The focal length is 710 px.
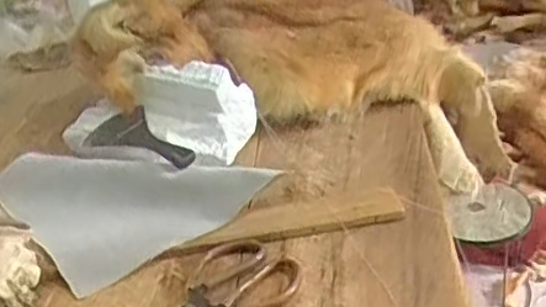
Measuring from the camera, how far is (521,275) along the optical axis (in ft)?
6.09

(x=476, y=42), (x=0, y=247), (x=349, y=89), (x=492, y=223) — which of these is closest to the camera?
(x=0, y=247)

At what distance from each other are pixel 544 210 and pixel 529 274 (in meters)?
0.21

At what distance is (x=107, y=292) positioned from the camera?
67.5 cm

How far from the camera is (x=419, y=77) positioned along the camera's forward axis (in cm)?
92.5

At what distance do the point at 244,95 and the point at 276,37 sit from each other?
134 mm

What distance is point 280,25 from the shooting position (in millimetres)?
937

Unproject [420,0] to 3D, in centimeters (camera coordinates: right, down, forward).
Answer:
(57.8, -59.8, 275.2)

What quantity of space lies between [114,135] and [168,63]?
0.11m

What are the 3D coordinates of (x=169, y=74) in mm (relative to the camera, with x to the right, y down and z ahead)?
(-125, -96, 874)

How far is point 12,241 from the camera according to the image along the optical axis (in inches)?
27.09

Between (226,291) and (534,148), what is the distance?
155.0cm

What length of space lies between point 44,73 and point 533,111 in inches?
56.71

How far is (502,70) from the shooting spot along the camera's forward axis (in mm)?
2248

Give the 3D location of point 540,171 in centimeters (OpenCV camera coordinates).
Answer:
(76.2, 5.2, 197.8)

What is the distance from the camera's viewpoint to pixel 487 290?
1.82 m

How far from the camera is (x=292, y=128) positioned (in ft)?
2.94

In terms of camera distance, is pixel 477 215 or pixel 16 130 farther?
pixel 477 215

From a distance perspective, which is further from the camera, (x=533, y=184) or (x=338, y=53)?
(x=533, y=184)

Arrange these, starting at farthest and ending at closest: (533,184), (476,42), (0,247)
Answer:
(476,42), (533,184), (0,247)

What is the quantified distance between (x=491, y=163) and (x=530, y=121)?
1063mm

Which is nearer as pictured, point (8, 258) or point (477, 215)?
point (8, 258)

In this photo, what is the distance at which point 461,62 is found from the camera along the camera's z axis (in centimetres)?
94.3
